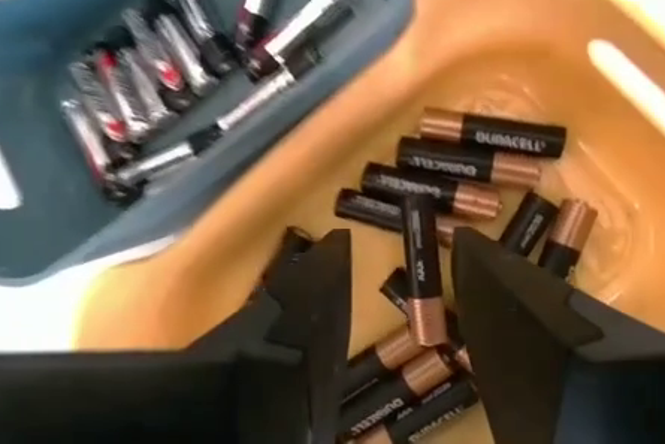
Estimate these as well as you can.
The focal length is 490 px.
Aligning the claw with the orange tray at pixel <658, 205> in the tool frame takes 72 mm to the right and 2 mm up.
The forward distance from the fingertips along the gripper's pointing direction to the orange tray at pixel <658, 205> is 24 mm.
